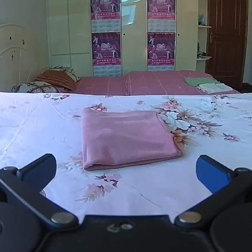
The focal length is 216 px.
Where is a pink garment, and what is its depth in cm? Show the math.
Pixel: (127, 140)
Edges: (82, 139), (173, 136)
Span in pixels = √((173 - 82)² + (139 - 136)²) = 91 px
Actual span ≈ 22.5 cm
Distance from the camera = focal length × actual span / span in pixels = 216 × 22.5 / 91 = 53.4 cm
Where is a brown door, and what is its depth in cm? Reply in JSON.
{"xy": [226, 30], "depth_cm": 313.6}
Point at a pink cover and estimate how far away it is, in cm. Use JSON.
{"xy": [156, 82], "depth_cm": 199.4}
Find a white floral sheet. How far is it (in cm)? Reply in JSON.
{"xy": [16, 135], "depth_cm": 57.9}
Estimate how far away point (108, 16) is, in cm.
260.2
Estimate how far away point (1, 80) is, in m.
1.356
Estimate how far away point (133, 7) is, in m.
2.576
